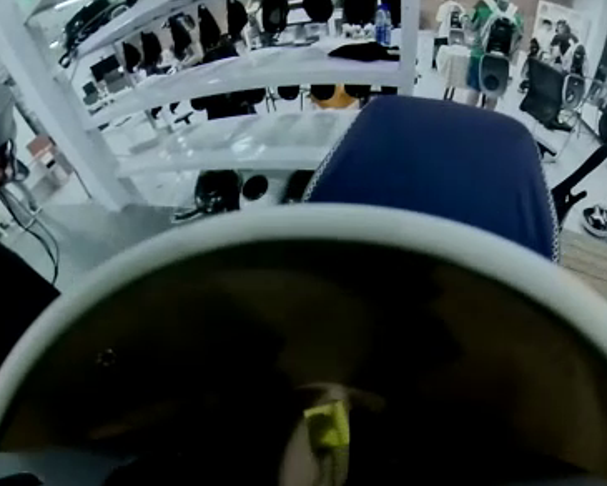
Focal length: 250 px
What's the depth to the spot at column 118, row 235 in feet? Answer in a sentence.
The scene depth at the spot at column 118, row 235 is 5ft.
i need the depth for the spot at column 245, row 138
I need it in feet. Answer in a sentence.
The spot at column 245, row 138 appears at a camera distance of 5ft.
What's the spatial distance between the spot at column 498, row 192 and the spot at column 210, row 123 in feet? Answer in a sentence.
Measured in 3D, the distance from the spot at column 498, row 192 to the spot at column 210, row 123 is 6ft.
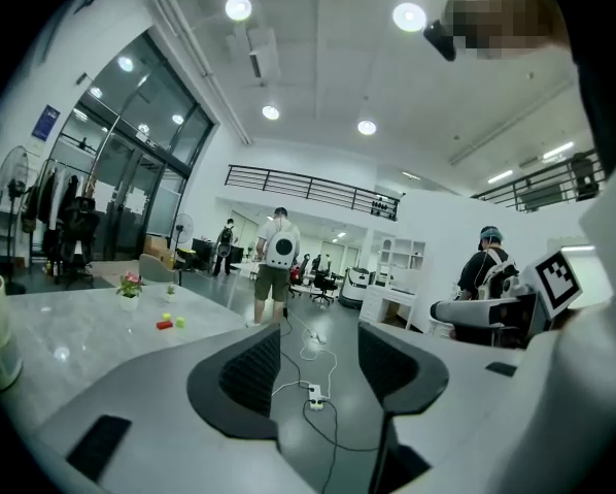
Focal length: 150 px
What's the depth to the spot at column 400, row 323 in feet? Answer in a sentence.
The scene depth at the spot at column 400, row 323 is 10ft.
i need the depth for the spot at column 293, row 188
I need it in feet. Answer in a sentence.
The spot at column 293, row 188 appears at a camera distance of 17ft.
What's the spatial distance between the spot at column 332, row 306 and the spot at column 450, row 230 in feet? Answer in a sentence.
Measured in 3D, the distance from the spot at column 332, row 306 to the spot at column 450, row 230 is 11ft.
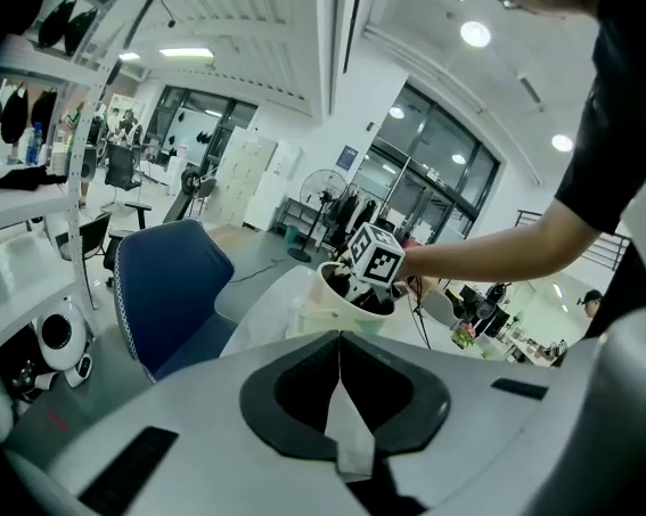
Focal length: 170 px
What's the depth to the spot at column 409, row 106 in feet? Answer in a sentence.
The scene depth at the spot at column 409, row 106 is 10ft.
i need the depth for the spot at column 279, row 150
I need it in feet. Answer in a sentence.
The spot at column 279, row 150 appears at a camera distance of 9ft.
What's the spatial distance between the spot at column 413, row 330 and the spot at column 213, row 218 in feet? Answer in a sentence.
Measured in 3D, the distance from the spot at column 413, row 330 to the spot at column 213, row 218 is 12ft.
